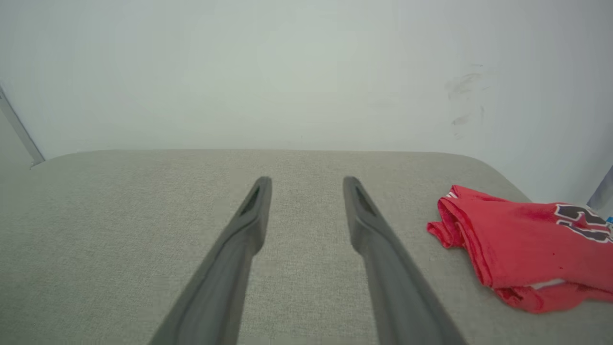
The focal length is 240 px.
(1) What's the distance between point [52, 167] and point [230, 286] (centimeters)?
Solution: 73.7 cm.
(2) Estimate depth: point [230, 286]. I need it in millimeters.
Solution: 66 mm.
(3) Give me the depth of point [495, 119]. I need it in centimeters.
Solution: 61.8 cm.
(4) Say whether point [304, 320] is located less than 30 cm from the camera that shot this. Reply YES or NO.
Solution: YES.
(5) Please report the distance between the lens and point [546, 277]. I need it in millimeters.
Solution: 220 mm.
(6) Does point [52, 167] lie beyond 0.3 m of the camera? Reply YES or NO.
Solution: YES.
